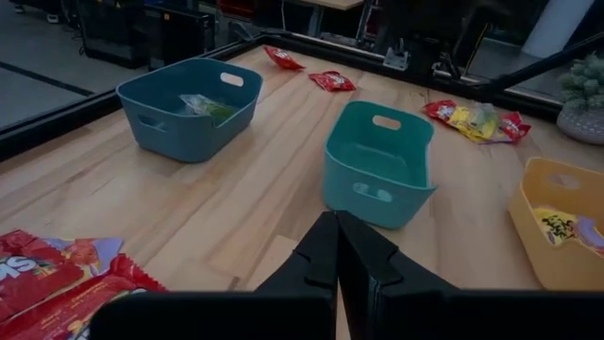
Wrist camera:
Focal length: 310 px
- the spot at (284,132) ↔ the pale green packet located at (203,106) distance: 0.106 metres.
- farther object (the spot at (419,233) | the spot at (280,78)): The spot at (280,78).
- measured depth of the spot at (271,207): 0.283 metres.
